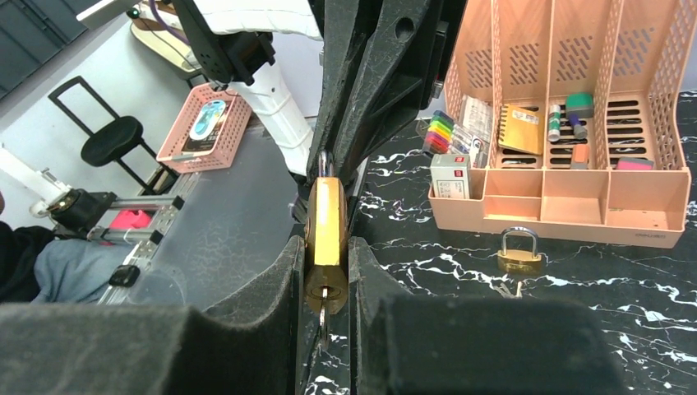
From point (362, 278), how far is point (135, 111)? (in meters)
Best guess: 2.731 meters.

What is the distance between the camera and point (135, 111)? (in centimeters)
The depth is 234.3 centimeters.

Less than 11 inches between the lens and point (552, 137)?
No

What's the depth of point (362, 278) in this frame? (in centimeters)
I'd say 9.5 centimeters.

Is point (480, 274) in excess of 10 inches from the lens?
Yes

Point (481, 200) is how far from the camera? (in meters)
Estimated at 0.531 meters.

